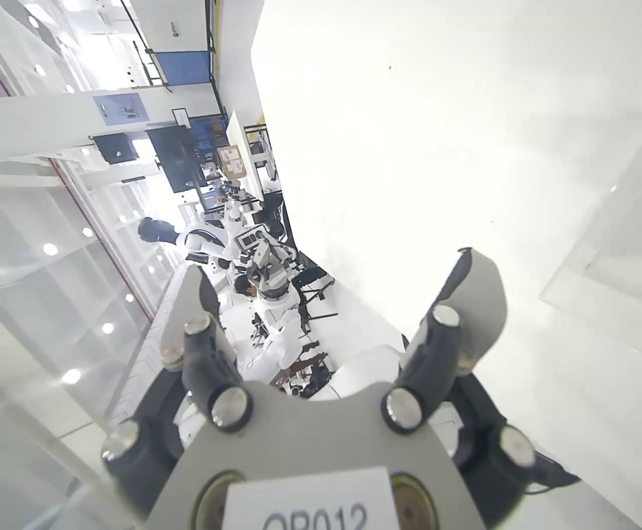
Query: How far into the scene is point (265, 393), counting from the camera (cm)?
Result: 6.1 cm.
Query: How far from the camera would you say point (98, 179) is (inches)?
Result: 179.0 in.
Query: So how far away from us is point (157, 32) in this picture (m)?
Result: 3.106 m.
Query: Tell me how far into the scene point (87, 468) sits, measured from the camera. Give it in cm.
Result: 296.4 cm.
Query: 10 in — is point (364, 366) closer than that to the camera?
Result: No.
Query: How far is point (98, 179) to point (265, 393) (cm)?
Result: 662.1 cm.
